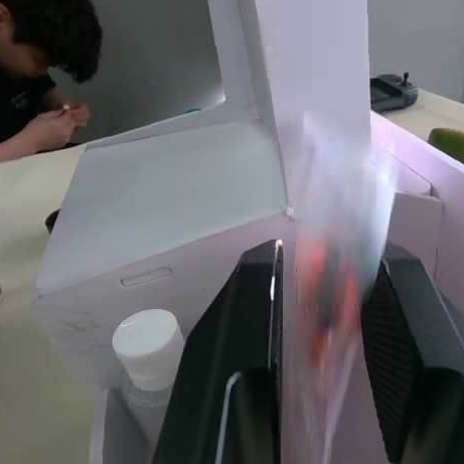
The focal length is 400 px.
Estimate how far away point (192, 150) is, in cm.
26.3
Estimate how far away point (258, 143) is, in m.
0.259
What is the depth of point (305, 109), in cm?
14.6
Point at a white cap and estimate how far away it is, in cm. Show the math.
Pixel: (149, 339)
Edge pixels: (137, 313), (165, 387)
Apparent span = sqrt((165 - 137)^2 + (387 - 313)^2) = 79 px
Physical span: about 2.8 cm
Depth = focal length * physical span / apparent span = 400 * 2.8 / 79 = 14.2 cm
